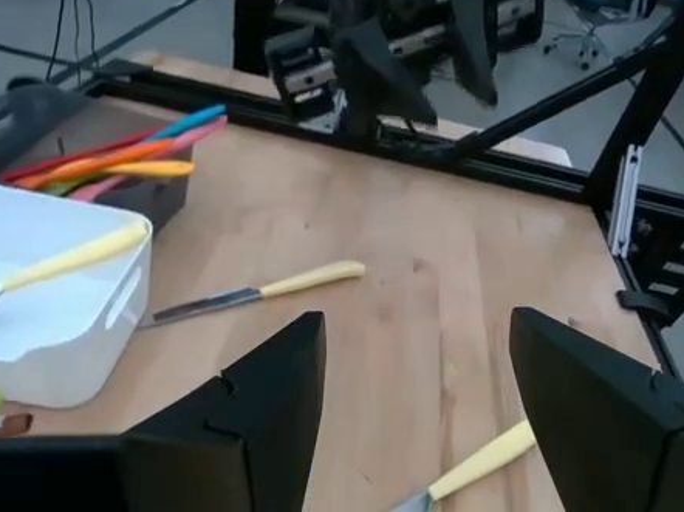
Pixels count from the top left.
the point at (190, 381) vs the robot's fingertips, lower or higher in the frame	Lower
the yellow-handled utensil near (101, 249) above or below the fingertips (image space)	Above
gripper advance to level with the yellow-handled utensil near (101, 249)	25.4 cm
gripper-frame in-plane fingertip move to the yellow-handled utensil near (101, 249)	Left 21.2 cm, down 8.1 cm
